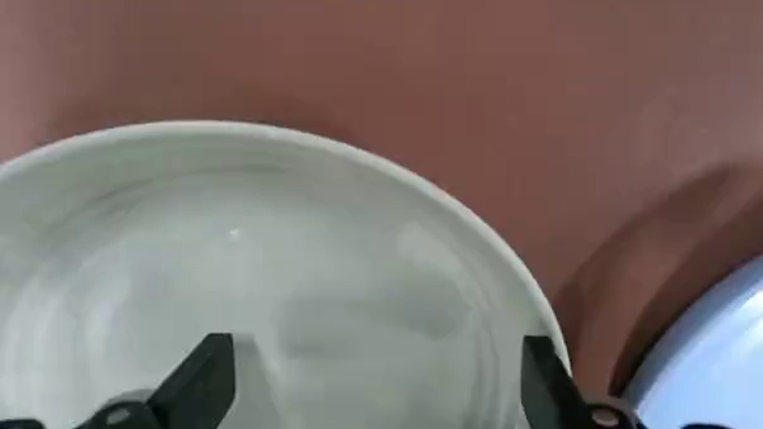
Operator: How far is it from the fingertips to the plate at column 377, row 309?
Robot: 12 mm
